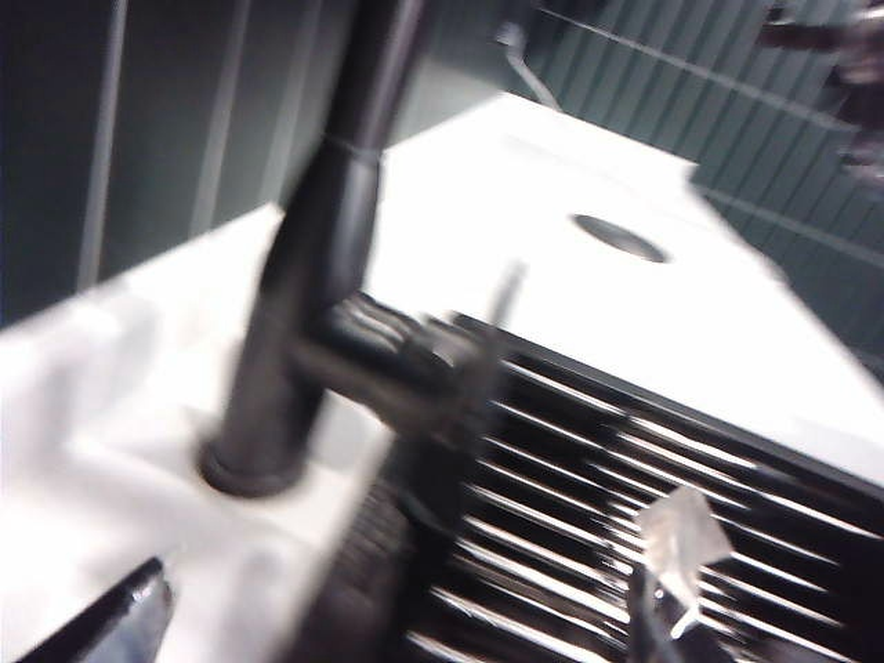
Input: how far do I still have to push forward to be even with the dark slatted rack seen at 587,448
Give it in centimetres. Digits only.
Output: 29.0
Input: Sighting down the gripper, is the faucet seen at 318,337 within 3 cm of that line?
Output: No
Input: Is the tool tip left of the dark slatted rack?
Output: Yes
Input: how far till the fingertips are even with the faucet seen at 318,337
Give it in centimetres. Digits only.
Output: 12.0
